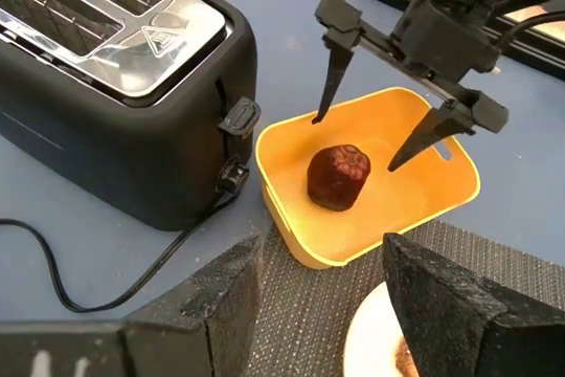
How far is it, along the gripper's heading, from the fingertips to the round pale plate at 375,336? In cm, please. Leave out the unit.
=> 15.7
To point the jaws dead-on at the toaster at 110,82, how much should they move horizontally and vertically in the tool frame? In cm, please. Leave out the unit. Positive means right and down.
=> -11.7, -4.9
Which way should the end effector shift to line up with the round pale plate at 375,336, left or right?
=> right
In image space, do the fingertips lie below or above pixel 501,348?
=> above
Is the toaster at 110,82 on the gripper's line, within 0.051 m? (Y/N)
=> N
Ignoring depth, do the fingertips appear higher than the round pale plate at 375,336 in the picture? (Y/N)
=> Y
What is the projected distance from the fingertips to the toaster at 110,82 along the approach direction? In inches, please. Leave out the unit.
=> 4.1
